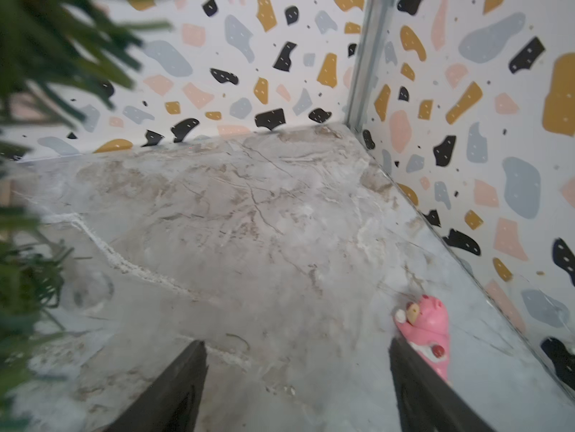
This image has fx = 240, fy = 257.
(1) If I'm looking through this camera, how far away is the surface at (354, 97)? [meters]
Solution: 0.455m
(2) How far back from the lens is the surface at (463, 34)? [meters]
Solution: 0.273m
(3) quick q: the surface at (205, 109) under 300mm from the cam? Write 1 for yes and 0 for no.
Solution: 0
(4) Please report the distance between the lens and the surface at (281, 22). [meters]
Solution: 0.362m
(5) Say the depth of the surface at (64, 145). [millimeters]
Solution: 391mm
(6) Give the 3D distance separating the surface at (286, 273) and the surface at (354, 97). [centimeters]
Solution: 35.8cm
